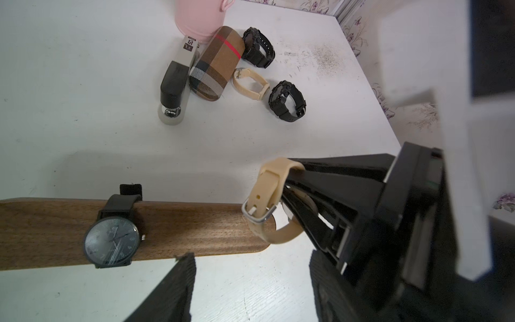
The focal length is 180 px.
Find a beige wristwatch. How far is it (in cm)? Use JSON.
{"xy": [240, 73], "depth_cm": 36.0}
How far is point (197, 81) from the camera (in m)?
0.296
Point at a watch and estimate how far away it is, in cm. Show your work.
Location: (254, 39)
Endpoints: (243, 39), (273, 58)
Size in the image = sqrt((273 - 243)^2 + (58 - 39)^2) = 36 px
Real size: about 7.7 cm
Depth = focal length * real size / size in the image = 180 * 7.7 / 36 = 38.5 cm
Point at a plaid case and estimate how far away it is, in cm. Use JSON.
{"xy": [213, 68], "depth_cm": 30.9}
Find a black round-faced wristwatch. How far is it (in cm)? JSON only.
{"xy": [113, 236], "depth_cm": 15.2}
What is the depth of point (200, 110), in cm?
31.6
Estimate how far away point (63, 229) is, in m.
0.146
